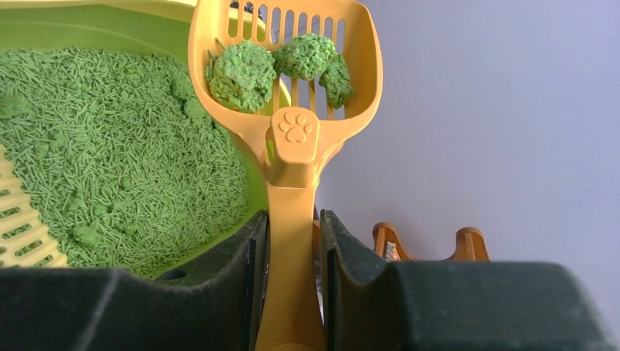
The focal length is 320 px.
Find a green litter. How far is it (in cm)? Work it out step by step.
Position in the image: (126, 159)
Opposite edges: (56, 51), (184, 256)
Size in pixels = √((184 - 56)² + (256 - 51)²) = 242 px
Physical size ≈ 24.1 cm
Depth = focal length × physical size / size in pixels = 320 × 24.1 / 242 = 31.9 cm
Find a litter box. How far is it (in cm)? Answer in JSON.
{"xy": [142, 28], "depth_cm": 33.8}
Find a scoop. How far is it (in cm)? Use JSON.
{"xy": [308, 138], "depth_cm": 12.4}
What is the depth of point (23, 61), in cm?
27.7
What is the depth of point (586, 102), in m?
0.51
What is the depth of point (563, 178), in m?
0.53
